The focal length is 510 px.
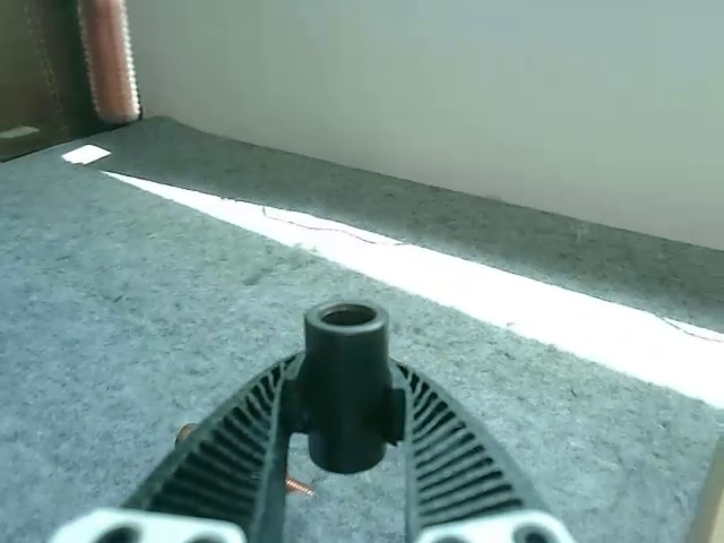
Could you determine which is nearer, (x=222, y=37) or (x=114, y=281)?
(x=114, y=281)

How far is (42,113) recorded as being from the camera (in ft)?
2.18

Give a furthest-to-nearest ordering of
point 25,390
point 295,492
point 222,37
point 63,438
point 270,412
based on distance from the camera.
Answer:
1. point 222,37
2. point 25,390
3. point 63,438
4. point 295,492
5. point 270,412

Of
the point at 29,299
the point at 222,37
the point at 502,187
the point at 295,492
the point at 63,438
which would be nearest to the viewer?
the point at 295,492

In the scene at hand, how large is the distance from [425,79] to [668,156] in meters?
0.22

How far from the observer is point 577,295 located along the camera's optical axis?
1.195 feet

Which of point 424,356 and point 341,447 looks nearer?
point 341,447

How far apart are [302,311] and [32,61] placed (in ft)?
1.81

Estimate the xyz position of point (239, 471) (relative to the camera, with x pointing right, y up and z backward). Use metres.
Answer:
(-0.023, -0.034, -0.088)

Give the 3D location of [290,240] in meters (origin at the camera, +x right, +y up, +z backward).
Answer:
(-0.073, 0.027, -0.436)

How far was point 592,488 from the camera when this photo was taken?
0.24 m

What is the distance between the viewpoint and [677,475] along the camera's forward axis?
0.795 ft

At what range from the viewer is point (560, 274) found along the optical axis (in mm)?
387

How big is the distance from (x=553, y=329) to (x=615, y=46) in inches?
8.89

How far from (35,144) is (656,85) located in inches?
27.96

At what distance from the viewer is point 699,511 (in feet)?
0.73

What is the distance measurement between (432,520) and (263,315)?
284mm

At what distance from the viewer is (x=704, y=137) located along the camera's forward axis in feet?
1.26

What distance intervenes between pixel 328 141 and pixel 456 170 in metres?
0.16

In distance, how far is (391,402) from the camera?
0.376ft

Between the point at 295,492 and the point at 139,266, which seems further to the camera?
the point at 139,266

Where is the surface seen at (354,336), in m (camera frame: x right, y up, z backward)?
(-0.004, -0.014, -0.108)

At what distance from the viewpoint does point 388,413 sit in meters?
0.12
